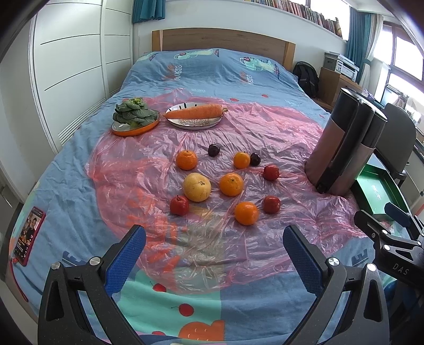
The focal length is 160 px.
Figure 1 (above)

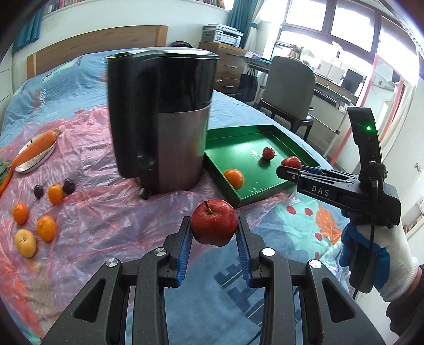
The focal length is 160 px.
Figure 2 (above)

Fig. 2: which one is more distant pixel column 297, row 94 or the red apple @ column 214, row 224 pixel column 297, row 94
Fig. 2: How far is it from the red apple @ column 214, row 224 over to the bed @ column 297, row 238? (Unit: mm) 225
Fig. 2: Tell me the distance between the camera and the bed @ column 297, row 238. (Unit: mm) 249
